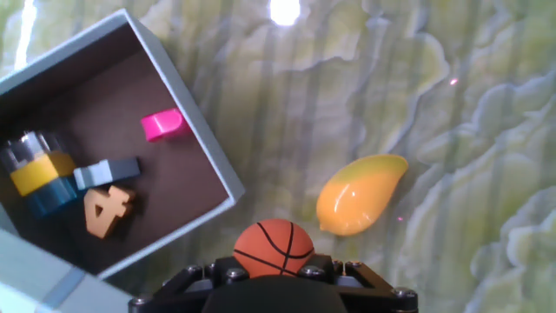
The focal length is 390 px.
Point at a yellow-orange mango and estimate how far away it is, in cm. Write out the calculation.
Position in the image: (358, 196)
Endpoints: (334, 233), (378, 155)
Size in pixels = √((378 - 334)² + (233 - 155)²) = 90 px
Real size ≈ 6.9 cm
Distance from the camera = focal length × real size / size in pixels = 390 × 6.9 / 90 = 29.9 cm
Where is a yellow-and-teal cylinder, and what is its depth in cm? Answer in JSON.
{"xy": [39, 177], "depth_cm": 29.3}
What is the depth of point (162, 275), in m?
0.33
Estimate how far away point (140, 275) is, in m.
0.33
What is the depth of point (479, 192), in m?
0.33
